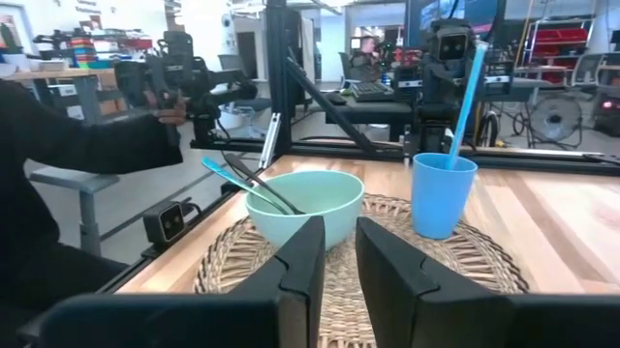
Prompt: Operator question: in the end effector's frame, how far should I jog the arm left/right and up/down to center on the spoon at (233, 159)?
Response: left by 12.8 cm, down by 8.7 cm

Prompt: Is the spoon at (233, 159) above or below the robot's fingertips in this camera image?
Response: above

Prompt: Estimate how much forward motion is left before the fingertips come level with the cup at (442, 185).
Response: about 26.5 cm

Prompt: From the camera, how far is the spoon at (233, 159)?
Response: about 46.5 cm

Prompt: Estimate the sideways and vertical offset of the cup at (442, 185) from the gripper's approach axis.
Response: right by 14.9 cm, down by 9.3 cm

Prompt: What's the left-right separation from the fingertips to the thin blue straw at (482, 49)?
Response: right by 20.4 cm

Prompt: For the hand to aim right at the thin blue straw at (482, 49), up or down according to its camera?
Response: up

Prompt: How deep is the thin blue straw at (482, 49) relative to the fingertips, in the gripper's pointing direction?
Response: about 33.0 cm

